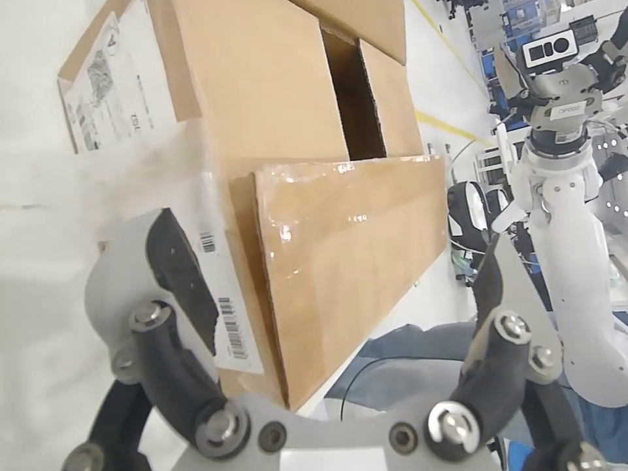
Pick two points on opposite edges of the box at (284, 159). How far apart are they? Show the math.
Real size ≈ 29.1 cm
Edges: (105, 3), (418, 276)
Size in pixels = √((418 − 105)² + (276 − 3)²) = 415 px
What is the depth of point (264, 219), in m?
0.139
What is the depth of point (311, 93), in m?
0.203
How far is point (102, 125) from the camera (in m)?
0.192
